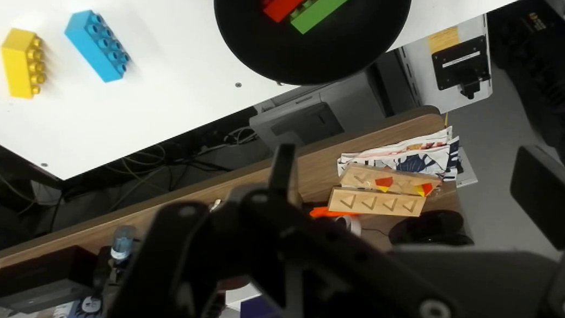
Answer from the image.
Q1. After the wrist spins the camera half a turn around its viewing axis, where would the yellow block at (19, 64) be relative to the green block at (323, 7): left or right?
A1. right

Q2. In pixel coordinates with the origin at the top-left and y increasing downward, which has the smaller y value: the yellow block at (19, 64) or the green block at (323, 7)?
A2. the green block

Q3. A tight bounding box around the yellow block at (19, 64) must grow to also include the green block at (323, 7). Which side edge has to be pushed outward, the right or left one?
A3. right

Q4. Swinging the camera left or right: which one points it more at the blue block at (97, 48)?
A4. left

